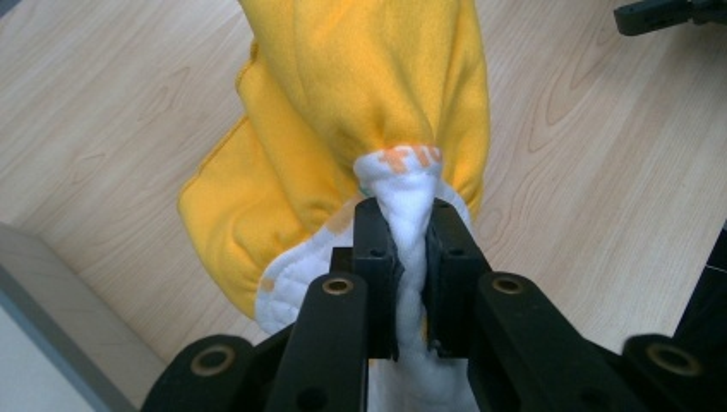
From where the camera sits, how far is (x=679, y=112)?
0.276 meters

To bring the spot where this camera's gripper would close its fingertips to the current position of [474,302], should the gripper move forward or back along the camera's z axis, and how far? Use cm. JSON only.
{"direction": "back", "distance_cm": 3.6}

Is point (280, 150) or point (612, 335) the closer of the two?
point (280, 150)

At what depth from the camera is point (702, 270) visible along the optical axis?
0.795 ft

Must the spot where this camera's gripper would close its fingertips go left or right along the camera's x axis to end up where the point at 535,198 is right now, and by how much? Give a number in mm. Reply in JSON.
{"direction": "right", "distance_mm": 113}

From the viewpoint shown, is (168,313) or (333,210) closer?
(333,210)

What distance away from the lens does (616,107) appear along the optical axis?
28.1 cm

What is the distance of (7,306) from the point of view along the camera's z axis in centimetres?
17.2

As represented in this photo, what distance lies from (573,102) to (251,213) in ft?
0.847

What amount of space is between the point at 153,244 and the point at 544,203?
28.3cm

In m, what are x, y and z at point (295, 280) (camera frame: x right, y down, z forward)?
(-0.024, 0.027, 0.133)

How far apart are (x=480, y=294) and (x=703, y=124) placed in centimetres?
31.4

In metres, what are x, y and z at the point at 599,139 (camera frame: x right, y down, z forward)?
(0.175, -0.049, 0.275)

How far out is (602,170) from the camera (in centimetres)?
26.7

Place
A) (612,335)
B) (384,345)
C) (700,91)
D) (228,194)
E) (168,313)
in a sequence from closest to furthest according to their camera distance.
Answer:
(384,345)
(228,194)
(612,335)
(168,313)
(700,91)

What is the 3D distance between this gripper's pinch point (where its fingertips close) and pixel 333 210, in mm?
23

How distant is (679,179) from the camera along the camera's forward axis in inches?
10.28

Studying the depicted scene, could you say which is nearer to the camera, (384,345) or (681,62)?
(384,345)

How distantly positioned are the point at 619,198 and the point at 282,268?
0.245 meters

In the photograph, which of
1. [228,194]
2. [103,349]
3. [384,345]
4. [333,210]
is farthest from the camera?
[103,349]

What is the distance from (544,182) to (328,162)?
0.667 feet

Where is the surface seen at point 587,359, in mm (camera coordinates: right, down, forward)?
(32, 22, 53)

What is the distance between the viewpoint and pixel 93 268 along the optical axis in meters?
0.269

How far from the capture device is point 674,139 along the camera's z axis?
0.270m

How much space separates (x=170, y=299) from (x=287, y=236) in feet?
0.532

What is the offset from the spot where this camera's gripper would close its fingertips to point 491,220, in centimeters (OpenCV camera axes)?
(8.0, 0.3, 14.8)

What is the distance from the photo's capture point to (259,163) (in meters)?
0.166
